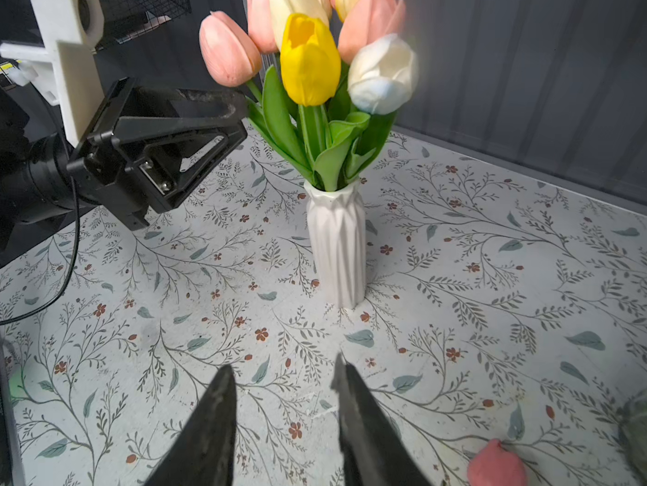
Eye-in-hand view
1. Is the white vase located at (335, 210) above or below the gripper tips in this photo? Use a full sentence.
The white vase located at (335, 210) appears above the gripper tips in the photo.
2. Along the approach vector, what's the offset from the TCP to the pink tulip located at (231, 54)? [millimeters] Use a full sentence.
Measured along the approach axis, the fingertips are short of the pink tulip located at (231, 54) by 153mm.
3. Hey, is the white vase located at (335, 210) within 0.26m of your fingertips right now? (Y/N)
Y
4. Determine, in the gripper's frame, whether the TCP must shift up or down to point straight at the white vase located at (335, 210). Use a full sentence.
For pointing at the white vase located at (335, 210), the required vertical shift in the end effector's frame is down.
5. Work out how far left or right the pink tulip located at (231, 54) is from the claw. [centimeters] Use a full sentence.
Seen from the wrist camera, the pink tulip located at (231, 54) is offset from the fingertips by 3.9cm left.
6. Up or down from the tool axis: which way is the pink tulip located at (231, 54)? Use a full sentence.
To aim directly at the pink tulip located at (231, 54), the end effector must shift, in its own frame, up.
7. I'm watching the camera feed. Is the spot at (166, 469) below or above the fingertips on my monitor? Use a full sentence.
The spot at (166, 469) appears below the fingertips in the picture.
